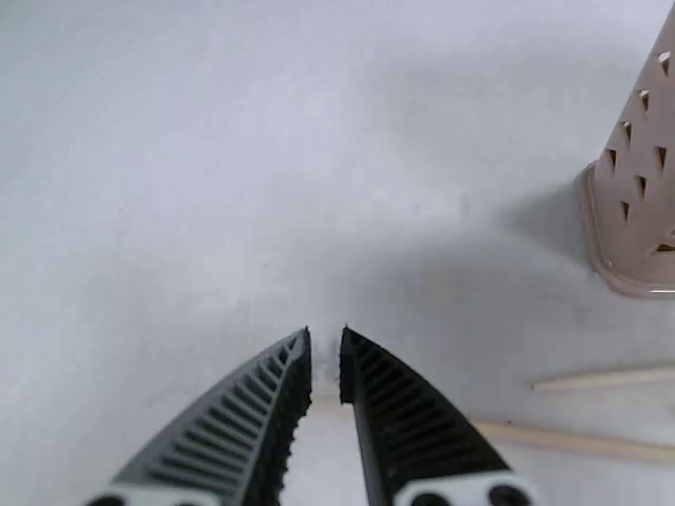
Q1. Which object, the basket seen at column 633, row 211 or point column 538, row 25, has more distance to the camera?
A1. Point column 538, row 25.

Q2. the depth at point column 82, row 226, in cm?
A2. 25.0 cm.

Q3. What's the distance from my viewpoint to point column 593, row 485, in cm?
A3. 16.7 cm.

Q4. Report the depth value at point column 346, row 105. (Unit: cm)
A4. 26.8 cm.

